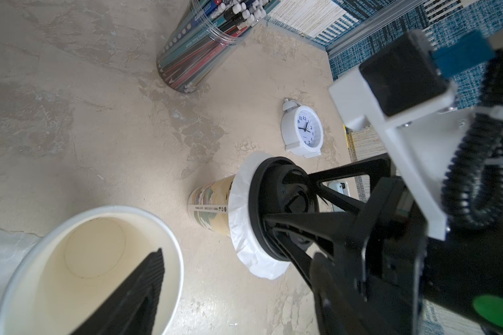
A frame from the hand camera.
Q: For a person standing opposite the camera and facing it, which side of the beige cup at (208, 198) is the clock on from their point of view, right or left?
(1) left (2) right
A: (1)
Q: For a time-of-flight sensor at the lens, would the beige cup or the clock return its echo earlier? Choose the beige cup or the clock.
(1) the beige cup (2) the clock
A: (1)
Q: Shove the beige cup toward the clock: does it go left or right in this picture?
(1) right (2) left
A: (1)
